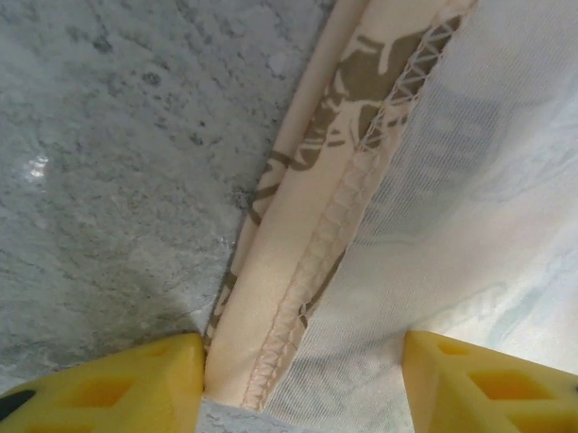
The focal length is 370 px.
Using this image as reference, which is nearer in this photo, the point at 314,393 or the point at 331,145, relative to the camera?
the point at 331,145

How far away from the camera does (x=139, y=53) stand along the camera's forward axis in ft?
0.190

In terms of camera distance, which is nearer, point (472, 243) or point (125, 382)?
point (125, 382)

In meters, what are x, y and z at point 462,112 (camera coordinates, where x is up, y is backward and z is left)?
(0.021, -0.073, -0.035)

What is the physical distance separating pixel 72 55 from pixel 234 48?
2.5 cm

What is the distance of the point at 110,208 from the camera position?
70 mm

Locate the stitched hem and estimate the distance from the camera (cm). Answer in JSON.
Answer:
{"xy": [312, 270], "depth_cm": 8.3}

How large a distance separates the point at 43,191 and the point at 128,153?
0.054 ft

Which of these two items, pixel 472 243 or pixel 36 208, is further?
pixel 472 243

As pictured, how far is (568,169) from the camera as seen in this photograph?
8.9 cm

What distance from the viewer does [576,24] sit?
7.0 centimetres

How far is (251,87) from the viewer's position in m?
0.064

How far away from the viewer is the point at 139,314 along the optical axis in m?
0.084

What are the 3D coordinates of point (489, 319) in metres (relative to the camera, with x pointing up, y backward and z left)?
(-0.031, -0.108, -0.060)

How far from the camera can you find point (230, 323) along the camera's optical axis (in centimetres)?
8.7

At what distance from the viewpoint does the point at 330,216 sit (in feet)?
0.255

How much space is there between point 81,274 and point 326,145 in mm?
55

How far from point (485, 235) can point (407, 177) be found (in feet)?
0.106
